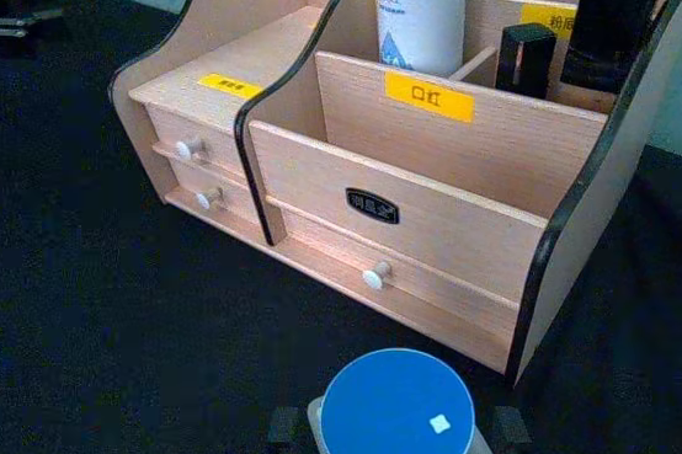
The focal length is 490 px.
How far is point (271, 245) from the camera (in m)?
0.30
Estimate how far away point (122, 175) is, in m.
0.39
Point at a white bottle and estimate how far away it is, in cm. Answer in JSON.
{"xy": [419, 4], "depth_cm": 22.5}
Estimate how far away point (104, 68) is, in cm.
54.8
